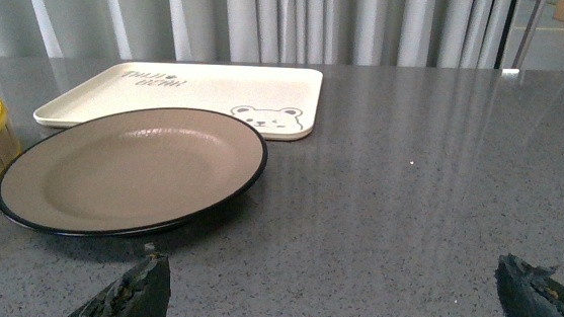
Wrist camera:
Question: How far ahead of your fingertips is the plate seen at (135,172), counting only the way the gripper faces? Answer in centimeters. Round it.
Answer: ~26 cm.

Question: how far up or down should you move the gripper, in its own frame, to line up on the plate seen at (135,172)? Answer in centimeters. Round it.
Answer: Down by 12 cm.

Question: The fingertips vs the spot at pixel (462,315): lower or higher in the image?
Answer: Higher.

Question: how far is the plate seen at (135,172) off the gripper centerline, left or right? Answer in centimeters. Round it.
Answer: Left by 16 cm.

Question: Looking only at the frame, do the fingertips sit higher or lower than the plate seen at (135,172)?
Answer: Lower.

